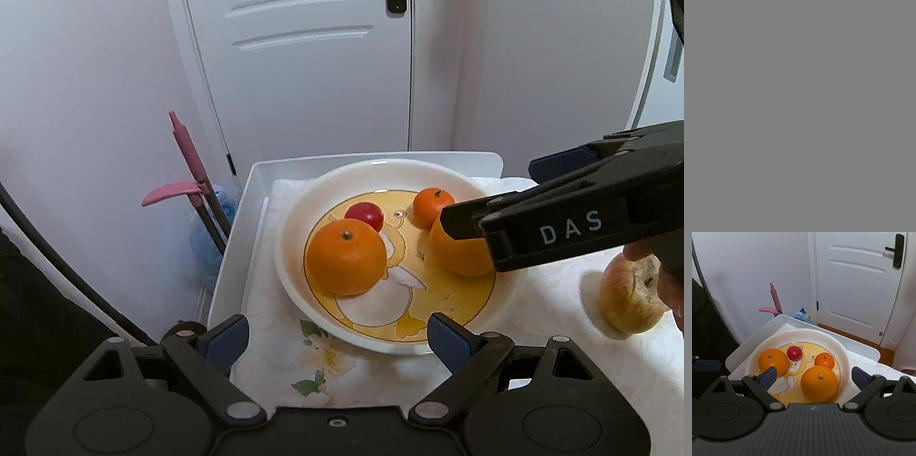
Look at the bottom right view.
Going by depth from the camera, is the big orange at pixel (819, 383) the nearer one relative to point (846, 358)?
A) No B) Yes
B)
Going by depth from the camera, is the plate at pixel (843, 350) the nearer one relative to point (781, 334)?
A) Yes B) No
A)
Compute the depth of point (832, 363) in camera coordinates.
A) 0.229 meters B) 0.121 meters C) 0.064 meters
A)
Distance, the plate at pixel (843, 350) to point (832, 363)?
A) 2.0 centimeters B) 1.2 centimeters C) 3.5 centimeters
C)
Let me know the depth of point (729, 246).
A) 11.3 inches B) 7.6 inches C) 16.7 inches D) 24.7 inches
C)
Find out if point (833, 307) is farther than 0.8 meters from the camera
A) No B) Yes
B)
